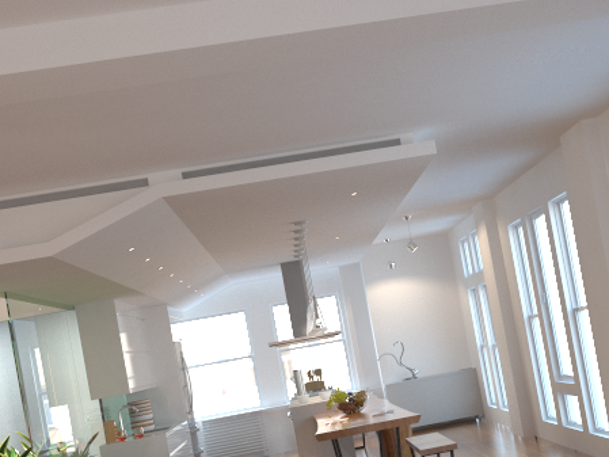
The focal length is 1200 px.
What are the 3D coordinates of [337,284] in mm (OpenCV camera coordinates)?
(482, 820, 17787)

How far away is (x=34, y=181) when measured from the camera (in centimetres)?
764

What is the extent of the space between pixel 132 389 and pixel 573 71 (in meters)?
7.38

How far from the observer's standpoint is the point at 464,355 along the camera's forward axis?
17.2 metres

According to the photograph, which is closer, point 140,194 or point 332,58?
point 332,58

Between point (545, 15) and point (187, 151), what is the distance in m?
2.92

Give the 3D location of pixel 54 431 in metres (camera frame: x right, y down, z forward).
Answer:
(-2.12, 1.75, 10.54)

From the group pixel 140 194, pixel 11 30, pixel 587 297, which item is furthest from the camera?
pixel 587 297

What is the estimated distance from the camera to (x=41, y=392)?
1030 cm

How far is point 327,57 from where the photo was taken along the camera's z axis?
5.29 m

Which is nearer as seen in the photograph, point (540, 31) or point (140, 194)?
point (540, 31)

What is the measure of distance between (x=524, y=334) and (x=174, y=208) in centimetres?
556

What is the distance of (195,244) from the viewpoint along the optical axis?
1108 centimetres

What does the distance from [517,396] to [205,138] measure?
23.5ft

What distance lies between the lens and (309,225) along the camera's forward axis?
11.2 meters

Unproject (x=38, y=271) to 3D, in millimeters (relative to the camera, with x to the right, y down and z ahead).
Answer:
(-1837, 311, 8694)

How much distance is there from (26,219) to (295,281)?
24.1 ft

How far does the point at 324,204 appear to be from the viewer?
9.74 m

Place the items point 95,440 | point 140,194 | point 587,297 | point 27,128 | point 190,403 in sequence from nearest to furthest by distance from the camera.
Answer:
1. point 27,128
2. point 140,194
3. point 587,297
4. point 95,440
5. point 190,403

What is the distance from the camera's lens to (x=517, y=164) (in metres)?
10.7

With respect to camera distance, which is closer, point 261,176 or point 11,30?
point 11,30

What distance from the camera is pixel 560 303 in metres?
10.9

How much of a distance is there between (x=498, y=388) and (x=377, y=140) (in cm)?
790
